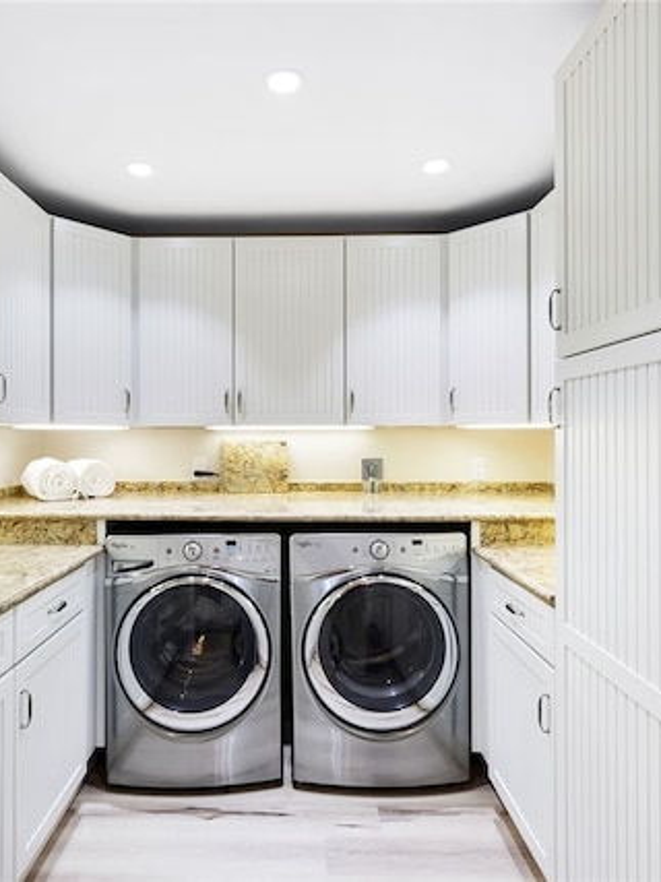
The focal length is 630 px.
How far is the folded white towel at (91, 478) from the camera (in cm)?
314.3
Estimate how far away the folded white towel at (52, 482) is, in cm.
302.5
